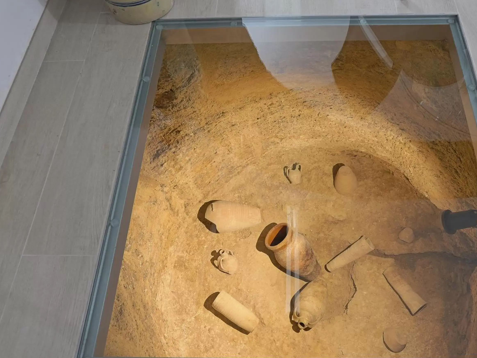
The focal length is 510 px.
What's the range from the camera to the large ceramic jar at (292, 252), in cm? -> 297.2 cm from the camera.
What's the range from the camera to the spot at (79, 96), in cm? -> 308.0 cm from the camera.
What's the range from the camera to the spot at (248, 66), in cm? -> 327.2 cm from the camera.
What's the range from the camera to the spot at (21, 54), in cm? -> 311.7 cm from the camera.
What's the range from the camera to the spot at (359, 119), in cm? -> 333.0 cm from the camera.
